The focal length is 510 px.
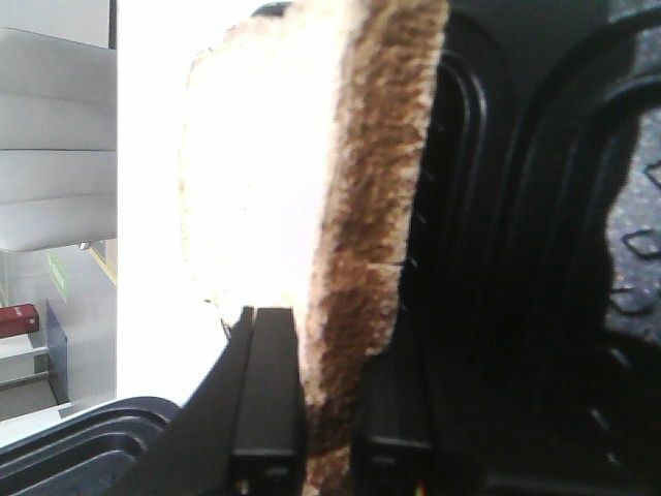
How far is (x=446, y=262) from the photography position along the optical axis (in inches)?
4.85

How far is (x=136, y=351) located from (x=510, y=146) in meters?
0.47

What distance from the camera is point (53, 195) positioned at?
1.21 metres

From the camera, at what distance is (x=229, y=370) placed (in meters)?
0.09

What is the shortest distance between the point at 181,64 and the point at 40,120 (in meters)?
1.02

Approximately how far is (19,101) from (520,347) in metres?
1.33

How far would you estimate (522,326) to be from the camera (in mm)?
110

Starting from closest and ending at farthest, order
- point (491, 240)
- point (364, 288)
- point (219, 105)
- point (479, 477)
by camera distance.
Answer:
point (479, 477) → point (364, 288) → point (491, 240) → point (219, 105)

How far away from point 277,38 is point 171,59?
0.30 m

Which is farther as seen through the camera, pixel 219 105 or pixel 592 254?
pixel 219 105

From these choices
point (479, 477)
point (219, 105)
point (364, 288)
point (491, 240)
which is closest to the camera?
point (479, 477)

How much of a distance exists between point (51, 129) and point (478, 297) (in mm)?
1332

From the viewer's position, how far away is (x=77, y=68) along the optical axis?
116.8 cm

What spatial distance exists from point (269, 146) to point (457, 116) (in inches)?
1.76

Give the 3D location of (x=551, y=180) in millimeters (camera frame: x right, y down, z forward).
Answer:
(43, -9, 101)

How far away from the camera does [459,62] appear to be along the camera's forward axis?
11.4 cm

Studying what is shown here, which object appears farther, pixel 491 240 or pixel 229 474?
pixel 491 240

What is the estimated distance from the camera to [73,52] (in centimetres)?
114.0

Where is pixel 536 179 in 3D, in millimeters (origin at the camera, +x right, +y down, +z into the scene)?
(41, -9, 103)

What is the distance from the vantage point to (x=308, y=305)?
8.9 cm

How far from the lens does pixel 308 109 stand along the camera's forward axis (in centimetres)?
9.5

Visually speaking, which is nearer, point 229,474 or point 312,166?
point 229,474

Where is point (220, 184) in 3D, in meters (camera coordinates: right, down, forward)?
(-0.036, -0.013, 0.162)
